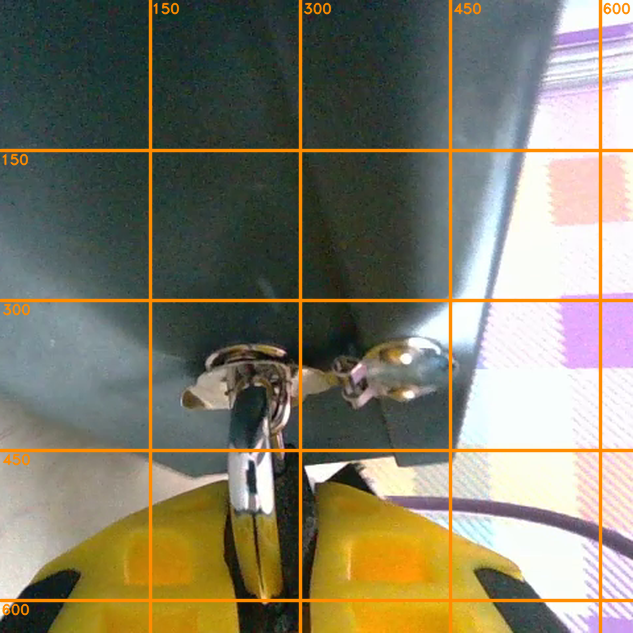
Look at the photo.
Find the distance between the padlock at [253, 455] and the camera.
6.9 cm.
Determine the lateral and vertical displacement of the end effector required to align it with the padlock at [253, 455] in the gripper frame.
0.3 cm left / 2.6 cm up.
